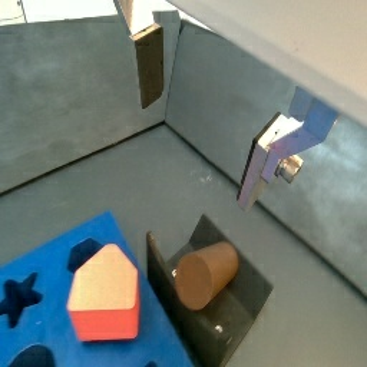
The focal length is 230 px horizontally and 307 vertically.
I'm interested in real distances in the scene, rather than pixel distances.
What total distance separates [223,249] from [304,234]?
177 mm

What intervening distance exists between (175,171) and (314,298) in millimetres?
281

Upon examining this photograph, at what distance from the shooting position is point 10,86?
0.388 meters

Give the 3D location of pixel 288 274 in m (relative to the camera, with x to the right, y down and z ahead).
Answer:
(0.161, 0.099, 0.328)

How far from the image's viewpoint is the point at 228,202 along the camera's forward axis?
16.19 inches

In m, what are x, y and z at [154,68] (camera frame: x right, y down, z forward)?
(-0.015, -0.053, 0.136)

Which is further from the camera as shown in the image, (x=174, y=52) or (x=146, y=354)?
(x=174, y=52)

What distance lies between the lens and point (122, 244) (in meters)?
0.275

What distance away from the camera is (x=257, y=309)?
10.87 inches

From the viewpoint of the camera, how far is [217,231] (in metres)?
0.320

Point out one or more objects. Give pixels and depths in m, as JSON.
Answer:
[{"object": "peg", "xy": [202, 273], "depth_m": 0.213}]

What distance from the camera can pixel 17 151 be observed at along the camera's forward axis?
15.24 inches

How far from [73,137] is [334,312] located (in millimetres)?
482

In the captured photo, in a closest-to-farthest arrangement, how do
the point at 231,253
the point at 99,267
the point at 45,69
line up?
the point at 99,267, the point at 231,253, the point at 45,69

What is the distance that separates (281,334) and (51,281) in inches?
10.77

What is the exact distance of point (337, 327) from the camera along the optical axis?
28.6cm

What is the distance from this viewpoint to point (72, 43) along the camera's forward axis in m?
0.449

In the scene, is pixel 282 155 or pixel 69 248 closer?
pixel 282 155
